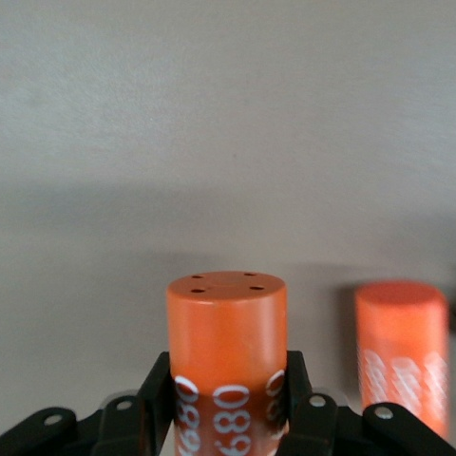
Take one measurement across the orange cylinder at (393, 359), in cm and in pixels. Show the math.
Actual span ≈ 4.7 cm
Opposite edges: (358, 359), (446, 359)
Span in the image = 446 - 358 = 88 px
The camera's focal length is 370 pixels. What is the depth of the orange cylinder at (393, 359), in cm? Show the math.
Distance from the camera = focal length × actual span / span in the image = 370 × 4.7 / 88 = 19.8 cm
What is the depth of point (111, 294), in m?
0.241
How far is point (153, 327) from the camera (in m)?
0.243
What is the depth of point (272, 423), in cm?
12.8
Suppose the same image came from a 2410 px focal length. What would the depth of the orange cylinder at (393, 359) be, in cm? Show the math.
Distance from the camera = focal length × actual span / span in the image = 2410 × 4.7 / 88 = 128.7 cm
